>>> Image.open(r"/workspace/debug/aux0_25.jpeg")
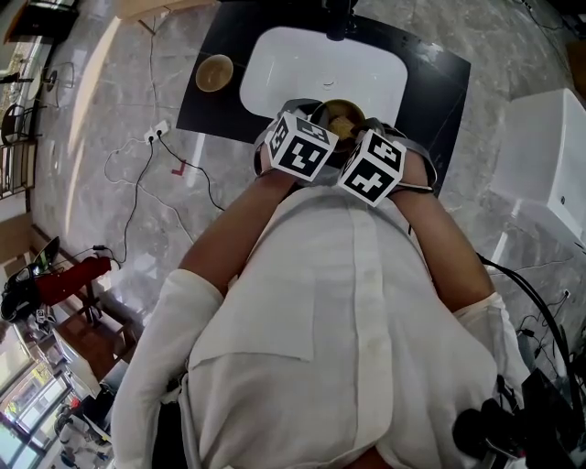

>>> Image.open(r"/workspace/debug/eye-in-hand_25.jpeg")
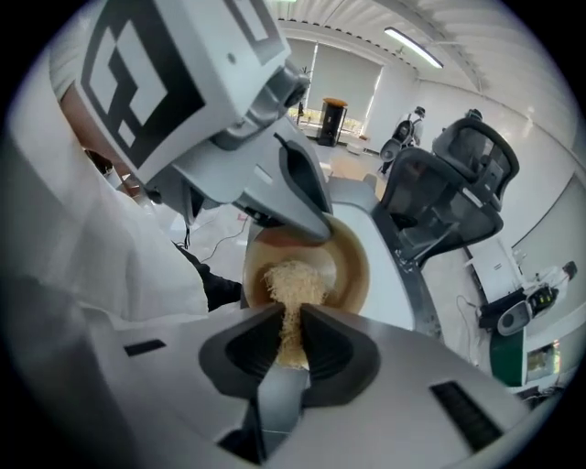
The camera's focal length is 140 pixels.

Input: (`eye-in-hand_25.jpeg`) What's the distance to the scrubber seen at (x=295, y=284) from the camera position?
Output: 0.11 m
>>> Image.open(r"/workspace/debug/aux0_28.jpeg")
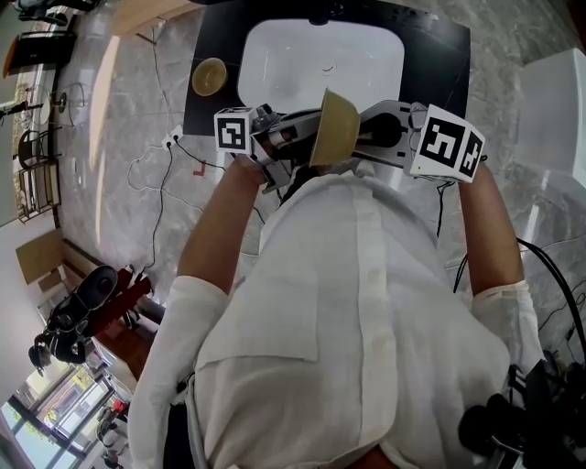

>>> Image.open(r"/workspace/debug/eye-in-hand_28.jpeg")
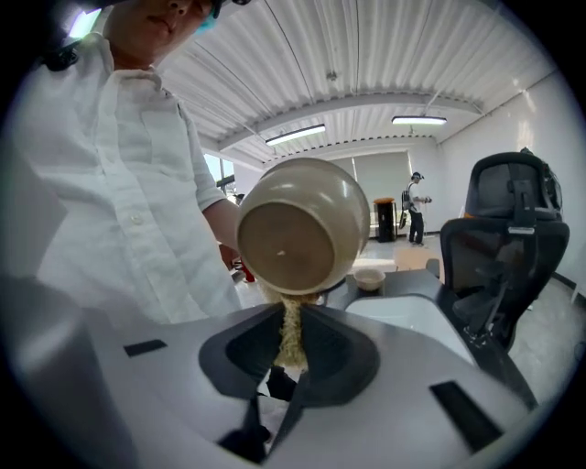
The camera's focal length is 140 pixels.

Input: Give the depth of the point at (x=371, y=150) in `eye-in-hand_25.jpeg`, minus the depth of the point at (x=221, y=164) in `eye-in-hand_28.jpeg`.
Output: -1.00 m
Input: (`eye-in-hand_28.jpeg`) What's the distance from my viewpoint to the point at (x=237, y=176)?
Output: 4.19 m
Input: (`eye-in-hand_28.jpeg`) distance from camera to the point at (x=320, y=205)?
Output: 0.07 m
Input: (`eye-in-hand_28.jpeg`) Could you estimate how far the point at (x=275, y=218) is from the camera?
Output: 0.07 m
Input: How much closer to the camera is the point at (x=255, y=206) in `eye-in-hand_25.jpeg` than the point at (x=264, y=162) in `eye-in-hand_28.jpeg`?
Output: 3.92 m
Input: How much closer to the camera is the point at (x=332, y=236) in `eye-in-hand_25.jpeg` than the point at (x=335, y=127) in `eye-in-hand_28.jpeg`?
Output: 2.39 m
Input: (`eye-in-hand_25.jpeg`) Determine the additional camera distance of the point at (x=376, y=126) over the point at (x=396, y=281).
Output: 2.42 m
